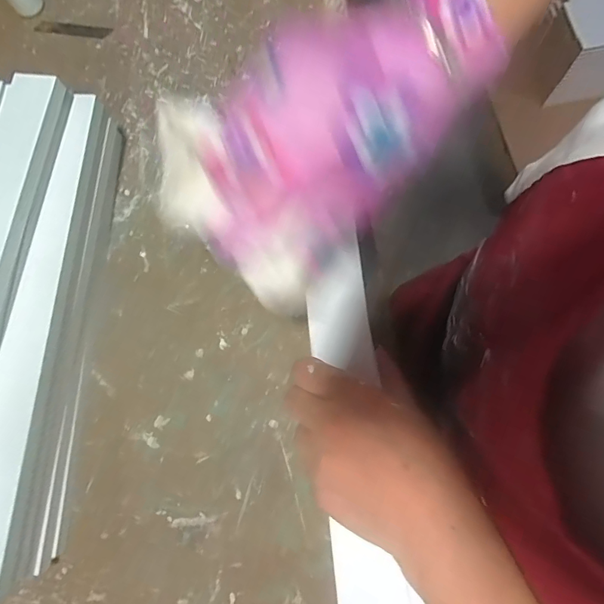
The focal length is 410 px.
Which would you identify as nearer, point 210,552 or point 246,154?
point 246,154

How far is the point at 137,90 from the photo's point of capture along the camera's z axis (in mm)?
504

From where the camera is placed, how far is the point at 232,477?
38.9 centimetres

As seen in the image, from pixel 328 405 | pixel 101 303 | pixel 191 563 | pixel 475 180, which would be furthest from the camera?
pixel 475 180

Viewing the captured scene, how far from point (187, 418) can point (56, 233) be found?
0.231 metres

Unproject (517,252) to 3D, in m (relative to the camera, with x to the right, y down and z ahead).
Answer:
(0.116, -0.027, 0.223)

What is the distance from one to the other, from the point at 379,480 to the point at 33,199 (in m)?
0.386

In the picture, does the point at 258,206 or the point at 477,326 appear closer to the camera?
the point at 258,206

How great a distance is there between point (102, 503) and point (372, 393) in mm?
304

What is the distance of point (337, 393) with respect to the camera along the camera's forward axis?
0.240 metres

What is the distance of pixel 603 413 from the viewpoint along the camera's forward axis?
164mm

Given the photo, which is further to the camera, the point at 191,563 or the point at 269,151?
the point at 191,563

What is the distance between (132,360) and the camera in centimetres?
41.9

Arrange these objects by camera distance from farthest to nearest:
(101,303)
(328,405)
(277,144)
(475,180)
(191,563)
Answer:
(475,180), (101,303), (191,563), (328,405), (277,144)

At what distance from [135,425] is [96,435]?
3.8cm

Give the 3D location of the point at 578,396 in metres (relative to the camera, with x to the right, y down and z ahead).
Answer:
(0.115, 0.039, 0.172)

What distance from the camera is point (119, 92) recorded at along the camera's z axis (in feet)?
1.659

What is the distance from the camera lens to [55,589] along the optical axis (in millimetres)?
372

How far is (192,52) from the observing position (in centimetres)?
51.2

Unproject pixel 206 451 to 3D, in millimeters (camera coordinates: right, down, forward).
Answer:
(-92, 143, 395)

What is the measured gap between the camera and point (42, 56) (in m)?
0.526

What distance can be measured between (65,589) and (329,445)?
1.067 ft

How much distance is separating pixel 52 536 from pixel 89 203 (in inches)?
12.68
